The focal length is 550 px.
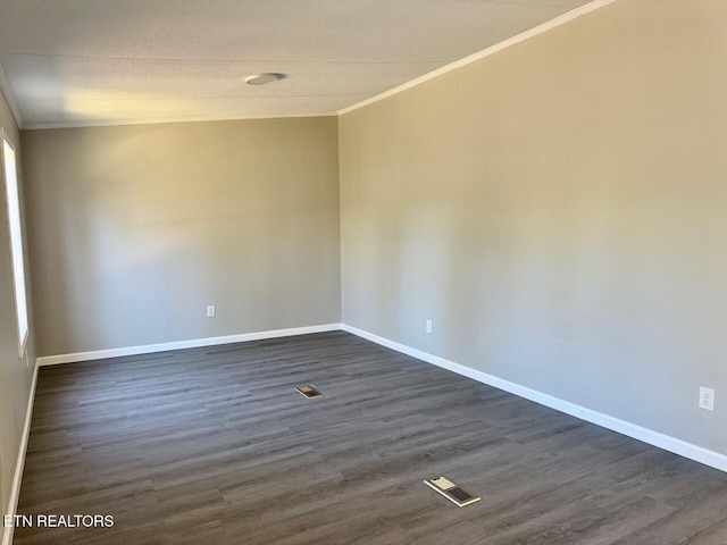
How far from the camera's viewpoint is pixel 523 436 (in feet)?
10.7

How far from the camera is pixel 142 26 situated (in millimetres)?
2615

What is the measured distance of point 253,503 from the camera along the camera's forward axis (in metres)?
2.56

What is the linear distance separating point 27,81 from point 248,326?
10.4 ft

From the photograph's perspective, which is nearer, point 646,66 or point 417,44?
point 646,66

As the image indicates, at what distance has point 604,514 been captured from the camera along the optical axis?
2.41 m

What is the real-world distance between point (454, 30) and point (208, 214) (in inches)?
129

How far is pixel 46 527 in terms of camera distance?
93.7 inches

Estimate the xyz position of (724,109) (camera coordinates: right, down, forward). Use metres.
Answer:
(1.73, -0.78, 2.62)

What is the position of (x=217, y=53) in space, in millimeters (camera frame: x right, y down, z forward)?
(-846, -1268, 3164)

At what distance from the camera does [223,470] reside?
289 cm

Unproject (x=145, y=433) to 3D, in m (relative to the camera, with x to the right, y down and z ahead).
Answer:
(-1.36, 1.01, 3.41)

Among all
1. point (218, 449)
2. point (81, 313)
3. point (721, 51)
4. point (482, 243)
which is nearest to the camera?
point (721, 51)

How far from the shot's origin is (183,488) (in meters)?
2.71

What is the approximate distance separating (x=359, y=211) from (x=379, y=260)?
25.1 inches

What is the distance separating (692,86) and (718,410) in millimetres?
1633

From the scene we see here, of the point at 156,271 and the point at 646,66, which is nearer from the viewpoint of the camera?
the point at 646,66

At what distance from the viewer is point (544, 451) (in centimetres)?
304

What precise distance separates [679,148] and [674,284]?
708mm

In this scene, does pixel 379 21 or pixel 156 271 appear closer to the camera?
pixel 379 21

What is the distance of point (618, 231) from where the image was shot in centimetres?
315

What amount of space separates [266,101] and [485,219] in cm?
220

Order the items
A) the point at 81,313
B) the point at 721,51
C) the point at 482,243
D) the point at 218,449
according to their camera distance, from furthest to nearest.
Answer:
1. the point at 81,313
2. the point at 482,243
3. the point at 218,449
4. the point at 721,51
